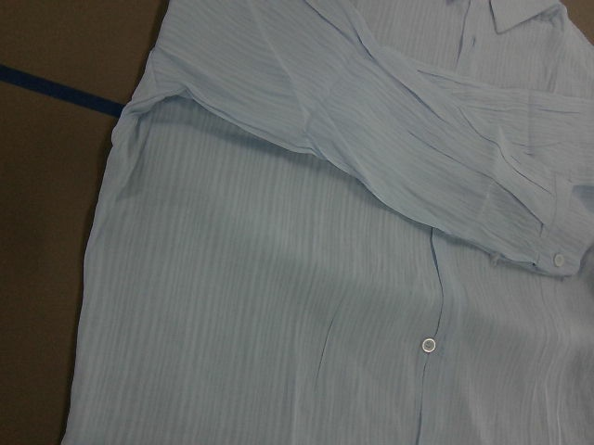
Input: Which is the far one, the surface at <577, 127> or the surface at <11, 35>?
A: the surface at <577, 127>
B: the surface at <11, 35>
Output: A
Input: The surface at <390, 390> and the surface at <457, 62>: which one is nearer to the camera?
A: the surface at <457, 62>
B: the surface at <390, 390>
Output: B
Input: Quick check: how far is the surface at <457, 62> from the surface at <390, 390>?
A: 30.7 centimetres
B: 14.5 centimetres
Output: A
